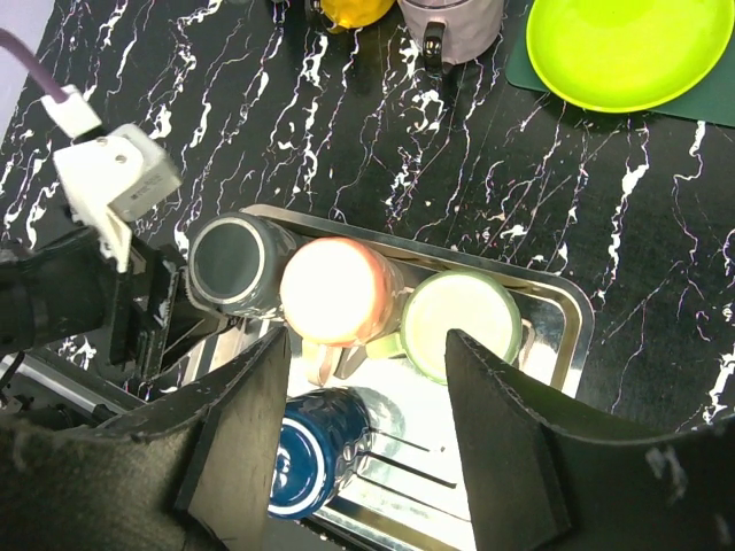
<question>Work out how far the gripper fingertips are from the metal tray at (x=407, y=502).</question>
<answer>29.4 cm.</answer>
<question>Compute the distance along the gripper's forward axis from the finger tips to the dark blue mug at (x=325, y=442).</question>
<answer>4.0 cm.</answer>
<question>So how far away from us is the green mug at (x=465, y=301) in this picture?</question>
<answer>30.3 cm.</answer>
<question>In this wrist-cam shot, is the green mug at (x=465, y=301) on the left or the right side of the fingers?</question>
<answer>Right.</answer>
